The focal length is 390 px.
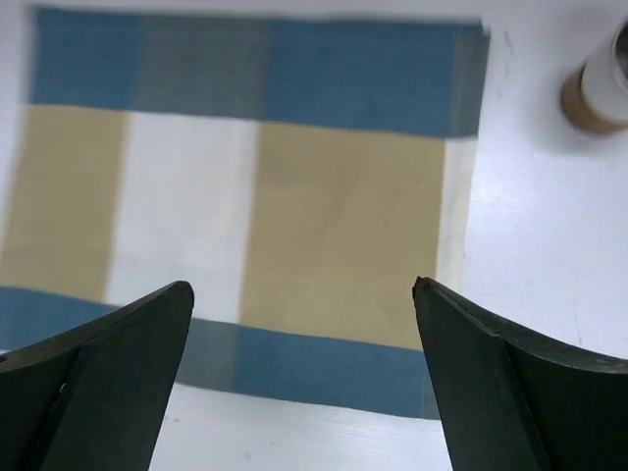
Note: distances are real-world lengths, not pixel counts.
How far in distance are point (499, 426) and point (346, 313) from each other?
28.1 centimetres

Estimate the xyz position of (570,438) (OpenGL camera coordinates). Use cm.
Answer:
(4.0, -3.2, -6.0)

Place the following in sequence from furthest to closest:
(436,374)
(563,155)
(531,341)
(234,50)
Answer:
(234,50)
(563,155)
(436,374)
(531,341)

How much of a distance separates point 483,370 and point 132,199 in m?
0.380

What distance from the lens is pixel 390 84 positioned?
14.49 inches

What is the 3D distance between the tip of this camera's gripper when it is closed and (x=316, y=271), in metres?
0.216

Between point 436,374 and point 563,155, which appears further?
point 563,155

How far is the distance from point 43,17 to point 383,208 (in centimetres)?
41.7

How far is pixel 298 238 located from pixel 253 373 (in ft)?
0.441

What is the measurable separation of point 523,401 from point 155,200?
1.239ft

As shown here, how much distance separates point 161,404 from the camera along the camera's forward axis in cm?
12.0

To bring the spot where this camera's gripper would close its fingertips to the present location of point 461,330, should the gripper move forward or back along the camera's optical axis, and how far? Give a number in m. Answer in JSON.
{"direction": "back", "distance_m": 0.048}

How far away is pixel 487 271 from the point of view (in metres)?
0.351

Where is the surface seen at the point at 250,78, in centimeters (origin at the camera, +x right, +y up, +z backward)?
(-6.5, 15.8, -38.3)

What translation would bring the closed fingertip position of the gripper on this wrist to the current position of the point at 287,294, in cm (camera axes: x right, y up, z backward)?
(-2.1, -3.4, -21.7)

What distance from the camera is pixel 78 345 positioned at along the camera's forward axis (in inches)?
3.31

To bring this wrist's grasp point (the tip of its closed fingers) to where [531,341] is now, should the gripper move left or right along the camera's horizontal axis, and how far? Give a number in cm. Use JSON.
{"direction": "right", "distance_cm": 5.2}

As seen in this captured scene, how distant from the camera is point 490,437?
0.086 metres

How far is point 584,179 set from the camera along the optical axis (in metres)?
0.346

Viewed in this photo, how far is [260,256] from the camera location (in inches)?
14.56

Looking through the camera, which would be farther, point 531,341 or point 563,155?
point 563,155

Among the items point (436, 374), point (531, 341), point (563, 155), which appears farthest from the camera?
point (563, 155)

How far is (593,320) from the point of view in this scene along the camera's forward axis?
0.340 metres

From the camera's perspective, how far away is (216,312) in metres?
0.372

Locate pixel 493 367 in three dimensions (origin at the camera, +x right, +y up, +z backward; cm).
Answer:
(3.8, -2.8, -8.3)

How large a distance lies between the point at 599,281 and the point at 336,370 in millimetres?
248
